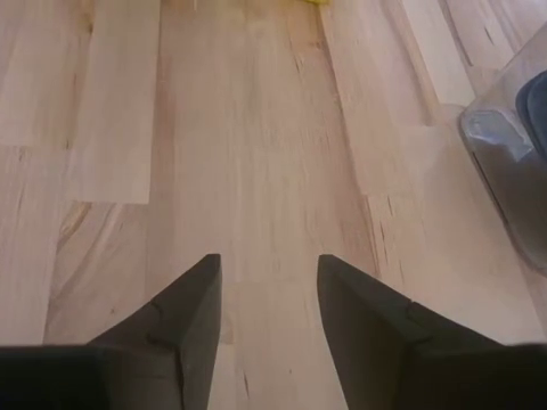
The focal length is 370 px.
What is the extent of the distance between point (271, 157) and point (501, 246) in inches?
6.86

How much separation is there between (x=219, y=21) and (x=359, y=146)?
0.15 m

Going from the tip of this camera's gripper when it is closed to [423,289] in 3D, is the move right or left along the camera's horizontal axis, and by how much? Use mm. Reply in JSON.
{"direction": "right", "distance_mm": 93}

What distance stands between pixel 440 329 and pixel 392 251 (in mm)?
186

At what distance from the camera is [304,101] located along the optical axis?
0.28 m

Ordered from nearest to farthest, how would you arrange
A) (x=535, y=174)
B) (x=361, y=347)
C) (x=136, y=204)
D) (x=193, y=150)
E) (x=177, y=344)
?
(x=177, y=344) < (x=361, y=347) < (x=136, y=204) < (x=193, y=150) < (x=535, y=174)

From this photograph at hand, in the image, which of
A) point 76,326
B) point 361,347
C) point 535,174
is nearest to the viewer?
point 361,347

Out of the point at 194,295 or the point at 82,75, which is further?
the point at 82,75

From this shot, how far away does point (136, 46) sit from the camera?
25.8cm

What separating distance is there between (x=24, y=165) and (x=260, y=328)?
161 mm

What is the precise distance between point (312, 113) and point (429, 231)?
0.12 m

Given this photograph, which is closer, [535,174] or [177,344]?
[177,344]

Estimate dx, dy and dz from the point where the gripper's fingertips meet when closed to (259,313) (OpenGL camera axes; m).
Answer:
(-0.009, -0.040, -0.092)

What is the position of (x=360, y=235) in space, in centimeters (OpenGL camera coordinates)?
(5.5, -1.9, -24.3)

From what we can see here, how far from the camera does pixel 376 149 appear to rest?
28.0cm

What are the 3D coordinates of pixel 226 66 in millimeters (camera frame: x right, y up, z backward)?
(-36, 103, -273)

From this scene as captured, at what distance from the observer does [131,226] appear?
0.661ft

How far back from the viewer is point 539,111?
0.26 m

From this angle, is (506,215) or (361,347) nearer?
(361,347)

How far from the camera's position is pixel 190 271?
3.54 inches

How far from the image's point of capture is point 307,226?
0.770 feet

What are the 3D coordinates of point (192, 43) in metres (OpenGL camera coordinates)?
(-0.062, 0.121, -0.274)

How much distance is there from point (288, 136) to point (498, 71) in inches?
9.48

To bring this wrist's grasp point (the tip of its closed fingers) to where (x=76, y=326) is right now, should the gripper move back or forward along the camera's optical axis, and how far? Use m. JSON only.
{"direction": "forward", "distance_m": 0.063}

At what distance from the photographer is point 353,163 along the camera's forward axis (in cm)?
26.7

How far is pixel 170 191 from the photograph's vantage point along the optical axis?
0.713 ft

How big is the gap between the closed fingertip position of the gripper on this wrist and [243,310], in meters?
0.10
